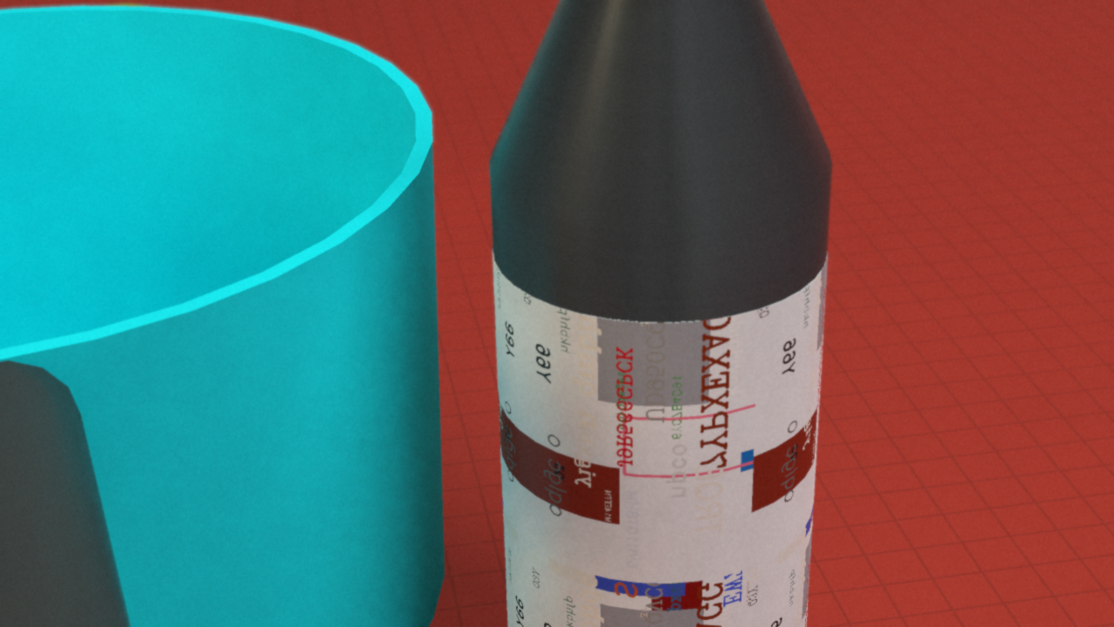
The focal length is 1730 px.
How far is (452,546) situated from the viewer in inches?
14.28

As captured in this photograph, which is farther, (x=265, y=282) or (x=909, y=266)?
(x=909, y=266)

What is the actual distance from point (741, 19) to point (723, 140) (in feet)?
0.06

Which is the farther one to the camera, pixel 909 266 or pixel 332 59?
pixel 909 266

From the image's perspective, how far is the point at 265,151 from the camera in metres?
0.39

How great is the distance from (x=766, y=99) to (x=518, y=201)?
40mm

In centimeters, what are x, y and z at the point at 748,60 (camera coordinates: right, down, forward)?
(2.8, -3.7, 25.0)

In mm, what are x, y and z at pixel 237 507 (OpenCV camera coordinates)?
(-51, 31, 273)

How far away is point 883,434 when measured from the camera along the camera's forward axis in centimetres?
39.9

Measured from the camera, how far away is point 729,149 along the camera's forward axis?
0.815 feet

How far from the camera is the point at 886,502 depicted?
374 mm

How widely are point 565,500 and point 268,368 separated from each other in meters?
0.05

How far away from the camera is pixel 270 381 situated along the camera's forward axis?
0.881 feet

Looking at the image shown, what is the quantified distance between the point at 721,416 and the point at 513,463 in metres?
0.04

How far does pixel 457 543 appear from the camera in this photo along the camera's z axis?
36.4cm

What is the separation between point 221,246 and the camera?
404 mm

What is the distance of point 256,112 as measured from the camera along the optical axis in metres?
0.38

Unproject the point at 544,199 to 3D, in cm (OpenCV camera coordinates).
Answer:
(-0.2, -1.7, 25.4)

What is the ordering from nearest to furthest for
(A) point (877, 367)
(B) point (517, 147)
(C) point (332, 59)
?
(B) point (517, 147) < (C) point (332, 59) < (A) point (877, 367)

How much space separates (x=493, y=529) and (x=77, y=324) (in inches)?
4.79

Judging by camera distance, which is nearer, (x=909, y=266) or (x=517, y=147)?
(x=517, y=147)

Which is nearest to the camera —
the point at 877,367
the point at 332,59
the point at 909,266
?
the point at 332,59
